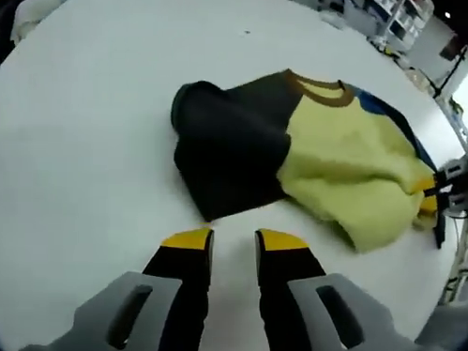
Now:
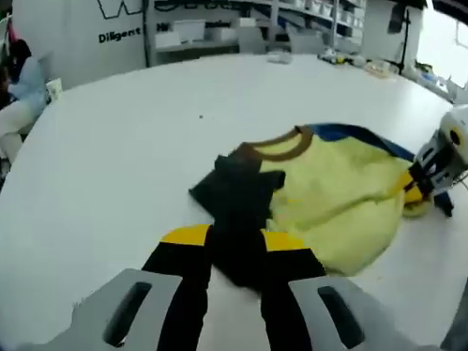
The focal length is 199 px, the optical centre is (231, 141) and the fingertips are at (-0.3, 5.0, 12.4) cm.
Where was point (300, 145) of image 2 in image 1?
[340, 100]
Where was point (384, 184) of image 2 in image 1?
[408, 176]
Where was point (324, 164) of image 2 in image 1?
[358, 127]
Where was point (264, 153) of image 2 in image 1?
[305, 88]
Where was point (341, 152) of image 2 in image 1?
[375, 125]
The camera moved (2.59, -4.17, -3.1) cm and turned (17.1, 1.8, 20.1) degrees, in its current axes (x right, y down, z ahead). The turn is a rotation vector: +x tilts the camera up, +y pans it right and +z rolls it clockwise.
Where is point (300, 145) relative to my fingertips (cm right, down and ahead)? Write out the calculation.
In image 1: (340, 100)
Lens distortion: too large to triangulate
Depth ≈ 31.7 cm
Right of the camera ≈ 11.4 cm
Down from the camera ≈ 0.8 cm
Offset = (right, down, depth) − fingertips = (11.4, 0.8, 31.7) − (-0.3, 5.0, 12.4) = (11.7, -4.2, 19.3) cm
If I closed now, would that point be between the fingertips? no
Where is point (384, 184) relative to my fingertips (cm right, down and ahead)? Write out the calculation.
In image 1: (408, 176)
Lens distortion: too large to triangulate
Depth ≈ 21.4 cm
Right of the camera ≈ 21.3 cm
Down from the camera ≈ 6.0 cm
Offset = (right, down, depth) − fingertips = (21.3, 6.0, 21.4) − (-0.3, 5.0, 12.4) = (21.6, 1.0, 9.0) cm
If I closed now, would that point be between the fingertips? no
